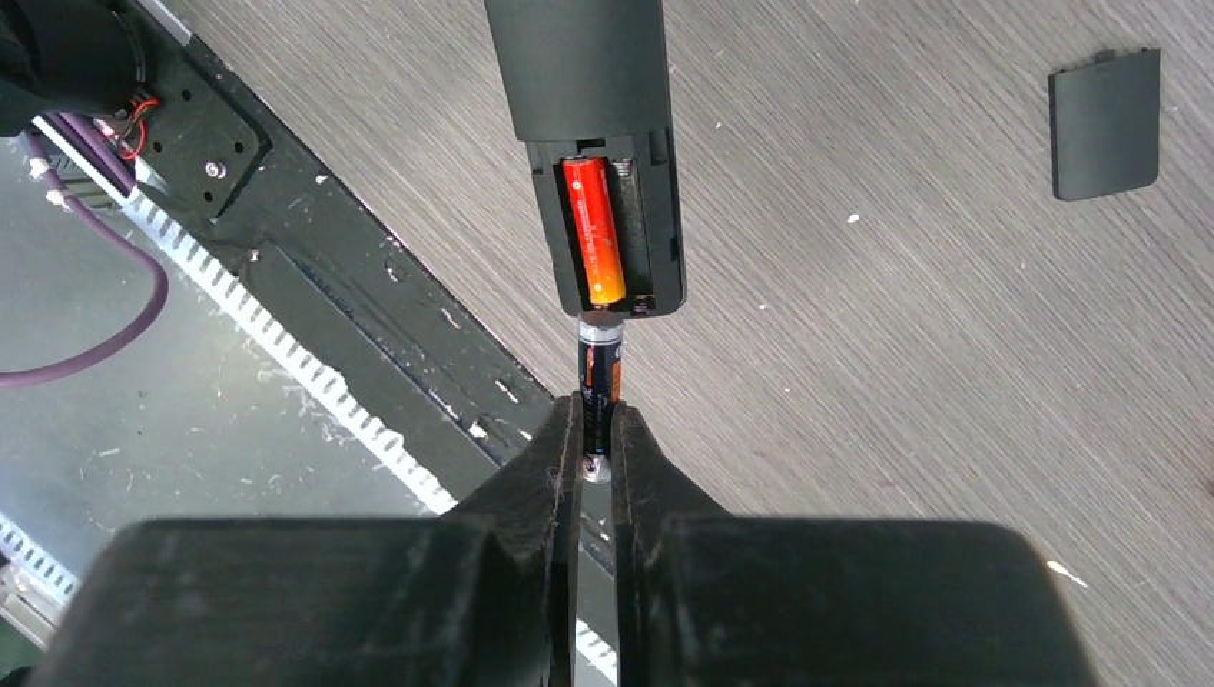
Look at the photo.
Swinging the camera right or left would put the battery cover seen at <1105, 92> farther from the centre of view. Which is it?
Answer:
left
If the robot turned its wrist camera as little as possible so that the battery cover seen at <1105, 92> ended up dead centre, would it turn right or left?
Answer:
right
